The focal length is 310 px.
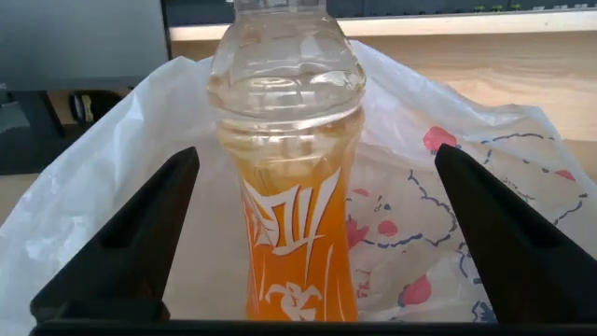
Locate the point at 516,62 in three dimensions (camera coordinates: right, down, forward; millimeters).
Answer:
(315, -153, 434)

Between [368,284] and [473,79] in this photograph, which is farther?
[473,79]

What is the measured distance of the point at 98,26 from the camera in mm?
420

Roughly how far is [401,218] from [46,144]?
1.805 feet

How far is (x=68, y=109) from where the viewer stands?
0.59 m

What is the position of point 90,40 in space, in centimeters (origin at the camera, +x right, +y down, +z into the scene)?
(-29.2, -18.1, 42.6)

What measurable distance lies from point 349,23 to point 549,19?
9.39 inches

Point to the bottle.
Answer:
(294, 187)

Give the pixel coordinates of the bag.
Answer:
(448, 215)

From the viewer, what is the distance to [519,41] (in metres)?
0.42

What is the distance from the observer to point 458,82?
1.534ft

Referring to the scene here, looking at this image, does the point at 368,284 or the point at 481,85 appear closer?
the point at 368,284

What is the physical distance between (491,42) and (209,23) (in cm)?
41.5

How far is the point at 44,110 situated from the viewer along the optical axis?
498 mm

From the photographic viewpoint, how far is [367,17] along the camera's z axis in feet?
1.42

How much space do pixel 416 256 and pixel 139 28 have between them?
17.57 inches

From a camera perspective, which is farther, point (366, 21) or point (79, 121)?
point (79, 121)

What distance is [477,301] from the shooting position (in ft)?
0.65

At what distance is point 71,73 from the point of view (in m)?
0.44
